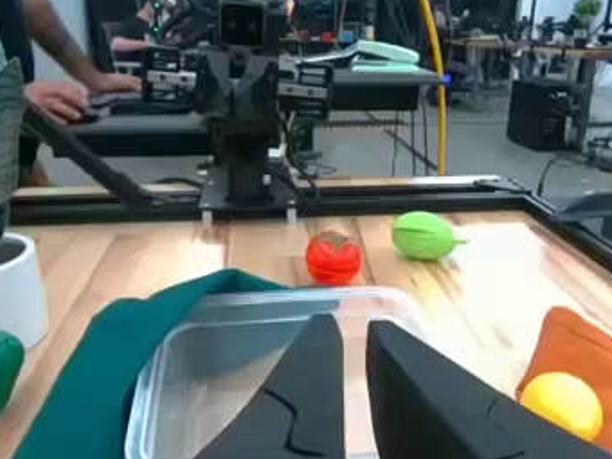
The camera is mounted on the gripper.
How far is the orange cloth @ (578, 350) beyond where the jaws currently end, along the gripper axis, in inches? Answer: about 9.7 in
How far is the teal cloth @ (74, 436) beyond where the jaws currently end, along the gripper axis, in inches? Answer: about 5.4 in
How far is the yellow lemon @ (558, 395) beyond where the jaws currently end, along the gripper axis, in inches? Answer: about 7.5 in
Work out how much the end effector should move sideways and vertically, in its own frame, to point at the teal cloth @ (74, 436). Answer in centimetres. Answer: 11.5 cm to the left / 13.2 cm down
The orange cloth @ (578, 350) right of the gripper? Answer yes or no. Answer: yes
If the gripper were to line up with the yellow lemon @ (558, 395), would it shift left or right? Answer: right
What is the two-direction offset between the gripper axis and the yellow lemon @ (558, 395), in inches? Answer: 5.8 in to the right / 5.7 in down
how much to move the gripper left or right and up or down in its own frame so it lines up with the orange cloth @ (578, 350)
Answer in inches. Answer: 7.3 in to the right / 5.9 in down
